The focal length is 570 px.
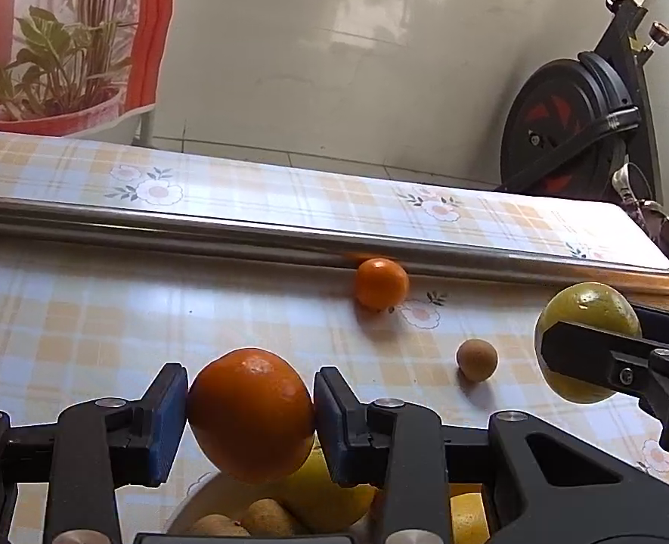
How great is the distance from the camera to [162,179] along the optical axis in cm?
46.7

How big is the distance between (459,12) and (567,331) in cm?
147.8

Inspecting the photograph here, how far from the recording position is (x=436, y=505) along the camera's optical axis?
0.236 feet

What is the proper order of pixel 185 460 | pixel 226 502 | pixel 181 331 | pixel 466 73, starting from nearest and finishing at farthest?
1. pixel 226 502
2. pixel 185 460
3. pixel 181 331
4. pixel 466 73

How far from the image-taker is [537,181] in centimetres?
140.0

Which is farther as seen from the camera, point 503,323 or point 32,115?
point 32,115

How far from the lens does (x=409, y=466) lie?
85mm

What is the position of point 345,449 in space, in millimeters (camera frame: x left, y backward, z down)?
(-3, -108, 35)

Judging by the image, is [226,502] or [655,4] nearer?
[226,502]

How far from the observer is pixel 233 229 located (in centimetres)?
39.3

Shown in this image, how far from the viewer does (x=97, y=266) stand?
14.18 inches

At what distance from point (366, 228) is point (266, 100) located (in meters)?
1.110

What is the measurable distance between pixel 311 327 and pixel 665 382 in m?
0.260

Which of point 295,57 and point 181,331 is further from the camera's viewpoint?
point 295,57

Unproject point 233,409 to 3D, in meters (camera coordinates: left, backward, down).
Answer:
(0.024, -0.134, 0.034)

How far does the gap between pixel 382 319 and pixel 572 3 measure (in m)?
1.497

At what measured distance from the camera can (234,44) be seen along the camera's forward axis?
1.362 m

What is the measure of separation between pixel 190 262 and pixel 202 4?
44.17 inches

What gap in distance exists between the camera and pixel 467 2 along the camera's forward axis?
4.671 ft

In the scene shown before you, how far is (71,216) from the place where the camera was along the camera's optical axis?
357 mm

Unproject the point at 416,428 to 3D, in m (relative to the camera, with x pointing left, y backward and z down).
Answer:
(-0.016, -0.101, 0.029)

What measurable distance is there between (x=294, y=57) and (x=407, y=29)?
0.324m

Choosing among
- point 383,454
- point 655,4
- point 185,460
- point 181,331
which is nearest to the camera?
point 383,454
